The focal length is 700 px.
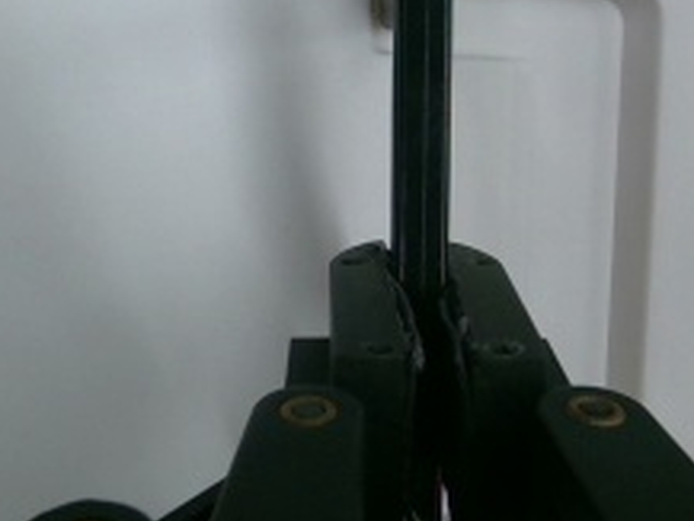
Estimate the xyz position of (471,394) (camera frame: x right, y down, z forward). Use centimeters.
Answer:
(1.4, 1.5, 7.5)

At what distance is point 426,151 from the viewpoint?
86 mm

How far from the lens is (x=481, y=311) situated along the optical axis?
0.275 ft

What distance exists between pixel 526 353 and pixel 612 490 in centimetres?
2.0

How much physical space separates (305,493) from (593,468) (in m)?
0.026

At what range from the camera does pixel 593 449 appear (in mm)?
65

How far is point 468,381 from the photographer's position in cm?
7.6

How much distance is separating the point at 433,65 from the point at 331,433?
45mm

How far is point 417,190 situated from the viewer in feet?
0.285

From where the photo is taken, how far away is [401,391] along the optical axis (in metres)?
0.076

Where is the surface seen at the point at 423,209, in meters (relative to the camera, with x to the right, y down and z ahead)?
(0.010, -0.006, 0.087)

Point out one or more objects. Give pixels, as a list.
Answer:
- lid (158, 202)

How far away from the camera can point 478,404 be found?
7.5 cm

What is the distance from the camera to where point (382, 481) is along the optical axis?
0.255 feet

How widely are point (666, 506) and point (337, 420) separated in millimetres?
31
